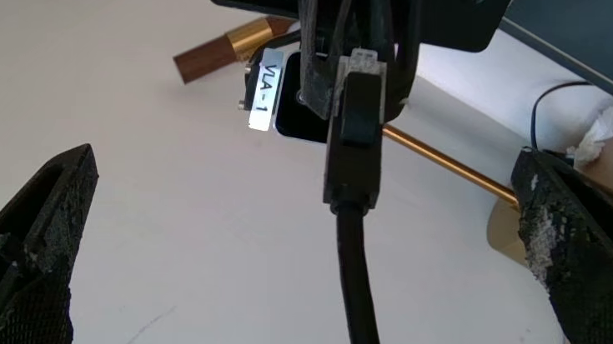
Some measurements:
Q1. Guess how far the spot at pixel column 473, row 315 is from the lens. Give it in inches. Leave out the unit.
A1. 21.8

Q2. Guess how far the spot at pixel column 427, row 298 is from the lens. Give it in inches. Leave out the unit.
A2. 21.5

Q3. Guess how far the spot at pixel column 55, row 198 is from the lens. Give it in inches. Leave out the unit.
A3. 3.4

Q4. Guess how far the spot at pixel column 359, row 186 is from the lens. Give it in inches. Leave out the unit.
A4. 4.5

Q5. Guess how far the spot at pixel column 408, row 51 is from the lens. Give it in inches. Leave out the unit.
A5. 6.3

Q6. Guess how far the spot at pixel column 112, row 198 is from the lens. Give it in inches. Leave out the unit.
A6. 18.7

